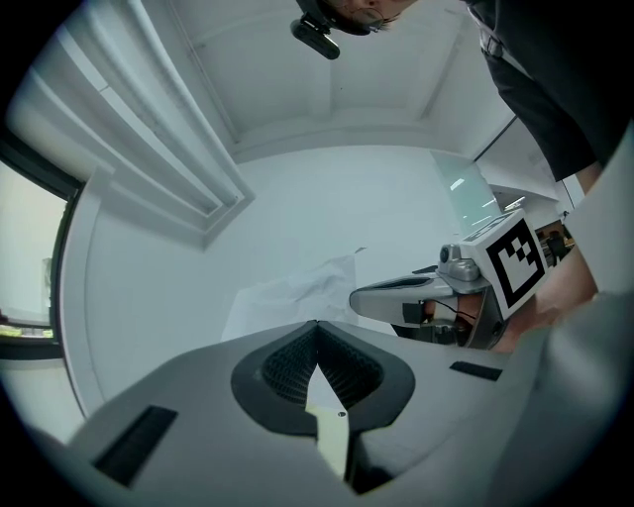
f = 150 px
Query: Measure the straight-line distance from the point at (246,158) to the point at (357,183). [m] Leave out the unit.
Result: 1.39
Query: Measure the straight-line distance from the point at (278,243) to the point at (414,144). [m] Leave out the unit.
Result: 2.23
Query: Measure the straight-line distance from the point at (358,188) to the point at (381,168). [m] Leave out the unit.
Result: 0.39
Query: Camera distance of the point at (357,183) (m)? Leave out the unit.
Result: 1.32
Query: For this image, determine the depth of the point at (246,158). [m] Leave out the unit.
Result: 1.58
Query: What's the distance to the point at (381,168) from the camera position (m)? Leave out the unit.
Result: 1.35
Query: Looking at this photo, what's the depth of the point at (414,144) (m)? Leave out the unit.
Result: 1.59
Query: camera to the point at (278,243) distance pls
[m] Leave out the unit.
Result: 1.21
